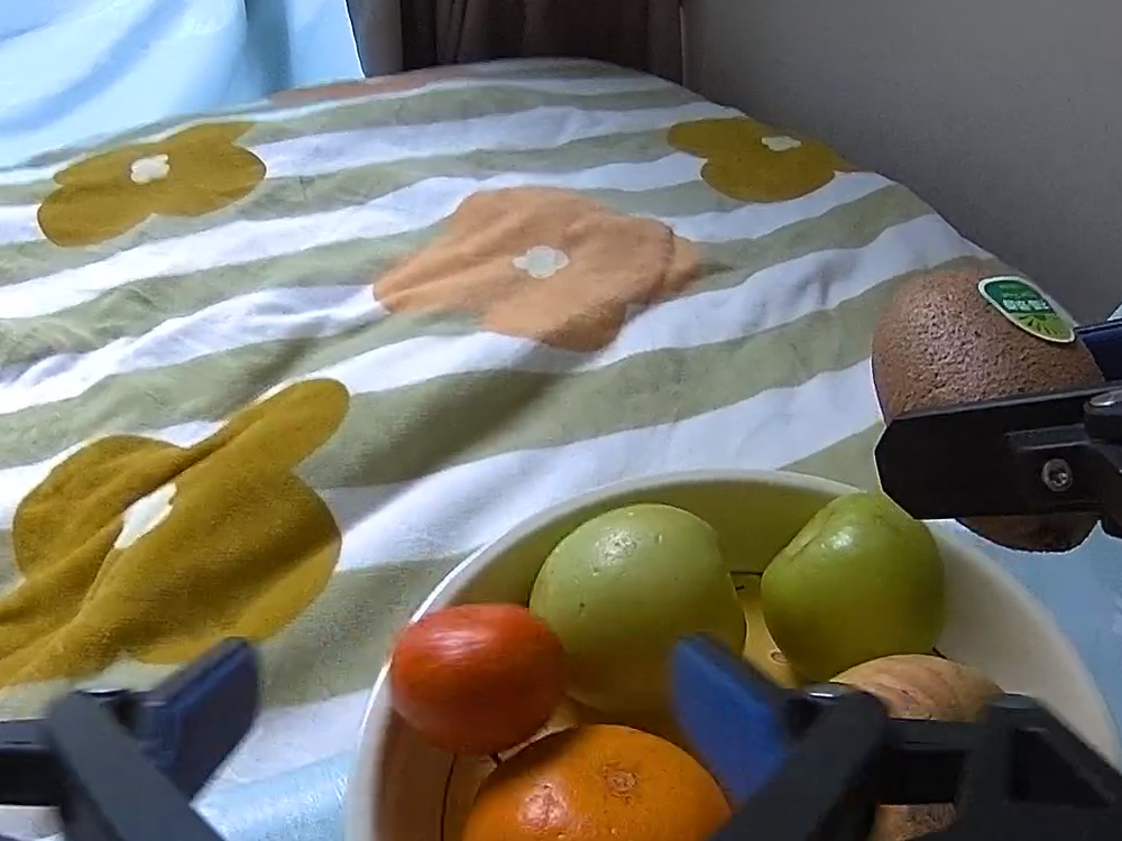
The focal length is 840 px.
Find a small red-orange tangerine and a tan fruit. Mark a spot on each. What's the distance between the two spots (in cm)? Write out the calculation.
Small red-orange tangerine: pixel (478, 677), depth ≈ 17.1 cm
Tan fruit: pixel (919, 689), depth ≈ 14.2 cm
Offset in the image plane ≈ 8.6 cm
Depth offset = 17.1 - 14.2 = 2.9 cm
Distance = √(offset in the image plane² + depth offset²) = √(8.6² + 2.9²) = 9.1 cm
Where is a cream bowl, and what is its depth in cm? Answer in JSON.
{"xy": [1042, 616], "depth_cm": 19.4}
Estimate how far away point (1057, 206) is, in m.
0.756
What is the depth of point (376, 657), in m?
0.440
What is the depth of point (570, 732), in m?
0.168
